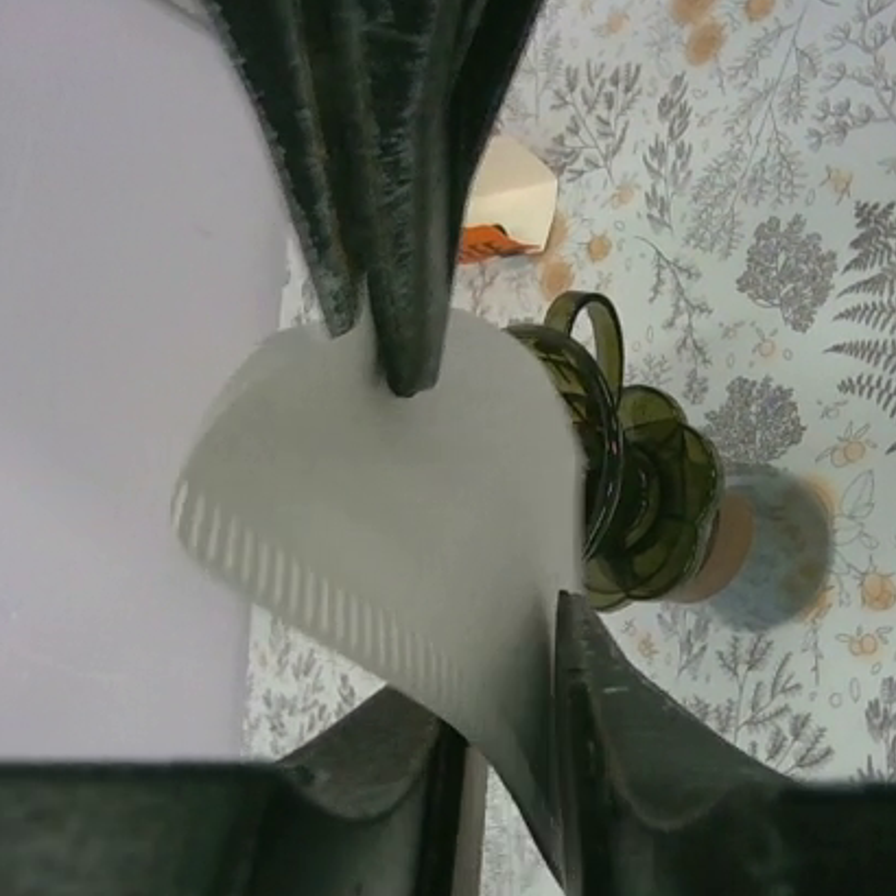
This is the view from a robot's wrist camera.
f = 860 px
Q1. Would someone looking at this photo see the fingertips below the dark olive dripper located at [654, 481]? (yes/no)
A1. yes

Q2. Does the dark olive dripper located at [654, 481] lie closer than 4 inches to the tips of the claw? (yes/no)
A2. no

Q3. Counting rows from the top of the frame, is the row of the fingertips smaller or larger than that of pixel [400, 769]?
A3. smaller

